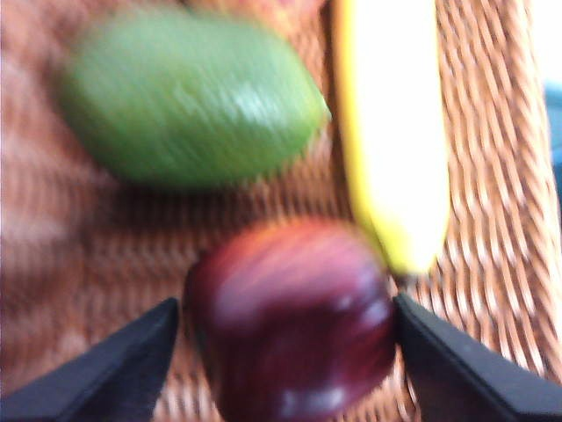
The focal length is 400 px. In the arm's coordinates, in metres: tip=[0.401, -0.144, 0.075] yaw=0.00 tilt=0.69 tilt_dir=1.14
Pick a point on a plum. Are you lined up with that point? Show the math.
Plum: at (290, 325)
Where the gripper would land, going straight down: (290, 307)
Offset right in the picture ≈ -0.008 m
Offset up in the picture ≈ -0.005 m
Picture right, in the arm's axes = (cos(yaw), sin(yaw)) = (cos(0.00), sin(0.00)) = (1.000, 0.000)
Picture up, in the arm's axes = (-sin(yaw), cos(yaw)) = (0.000, 1.000)
Move = offset right × picture right + offset up × picture up = -0.008 × (1.000, 0.000) + (-0.005) × (0.000, 1.000) = (-0.008, -0.005) m
New position = tip + move = (0.401, -0.144) + (-0.008, -0.005) = (0.393, -0.149) m
Length of the move = √((-0.008)² + (-0.005)²) = 0.009 m
Lined up (within 0.02 m)? 0.009 < 0.02, so yes
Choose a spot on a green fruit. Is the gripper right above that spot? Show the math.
Green fruit: at (190, 105)
Where the gripper would land, going straight down: (290, 307)
Offset right in the picture ≈ -0.035 m
Offset up in the picture ≈ 0.055 m
Picture right, in the arm's axes = (cos(yaw), sin(yaw)) = (cos(0.00), sin(0.00)) = (1.000, 0.000)
Picture up, in the arm's axes = (-sin(yaw), cos(yaw)) = (0.000, 1.000)
Move = offset right × picture right + offset up × picture up = -0.035 × (1.000, 0.000) + 0.055 × (0.000, 1.000) = (-0.035, 0.055) m
New position = tip + move = (0.401, -0.144) + (-0.035, 0.055) = (0.366, -0.089) m
Length of the move = √((-0.035)² + 0.055²) = 0.065 m
Lined up (within 0.02 m)? 0.065 ≥ 0.02, so no
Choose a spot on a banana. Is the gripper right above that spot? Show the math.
Banana: at (390, 133)
Where the gripper would land, going straight down: (290, 307)
Offset right in the picture ≈ 0.038 m
Offset up in the picture ≈ 0.063 m
Picture right, in the arm's axes = (cos(yaw), sin(yaw)) = (cos(0.00), sin(0.00)) = (1.000, 0.000)
Picture up, in the arm's axes = (-sin(yaw), cos(yaw)) = (0.000, 1.000)
Move = offset right × picture right + offset up × picture up = 0.038 × (1.000, 0.000) + 0.063 × (0.000, 1.000) = (0.038, 0.063) m
New position = tip + move = (0.401, -0.144) + (0.038, 0.063) = (0.439, -0.081) m
Length of the move = √(0.038² + 0.063²) = 0.074 m
Lined up (within 0.02 m)? 0.074 ≥ 0.02, so no
